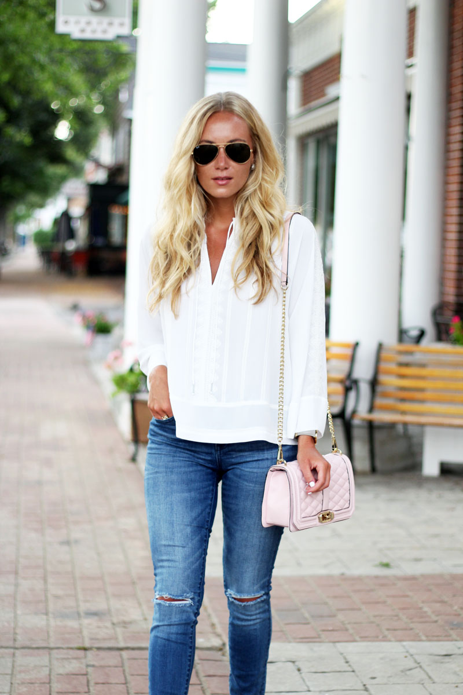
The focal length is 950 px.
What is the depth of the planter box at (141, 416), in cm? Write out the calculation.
Edges: (140, 396), (140, 444)
Real size ~ 36.4 cm
Size in the image = 444 - 396 = 48 px
Distance from the camera = focal length * real size / size in the image = 950 * 36.4 / 48 = 720.4 cm
